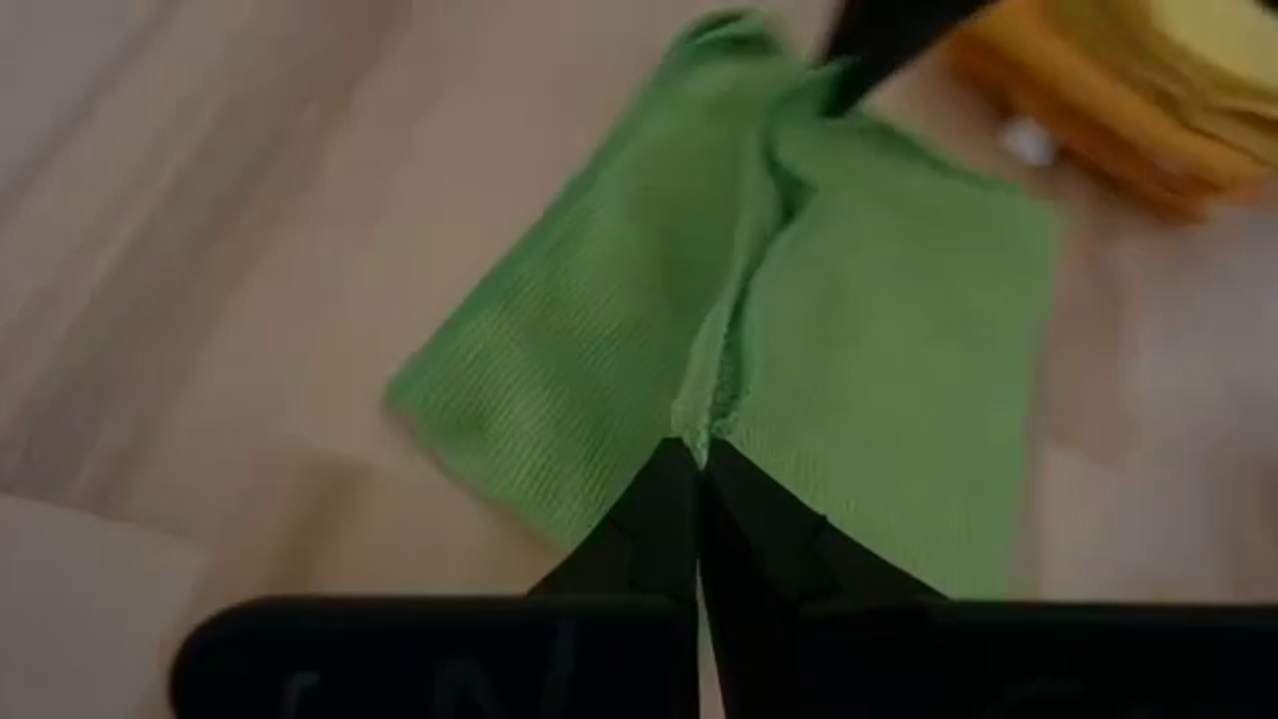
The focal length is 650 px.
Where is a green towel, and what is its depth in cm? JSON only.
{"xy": [769, 288], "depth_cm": 19.6}
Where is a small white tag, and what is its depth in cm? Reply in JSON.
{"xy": [1027, 140], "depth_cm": 27.2}
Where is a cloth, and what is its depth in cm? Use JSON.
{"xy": [1183, 170], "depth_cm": 26.6}
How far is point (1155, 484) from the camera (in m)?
0.24
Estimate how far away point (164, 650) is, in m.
0.12
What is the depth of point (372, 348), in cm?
15.5
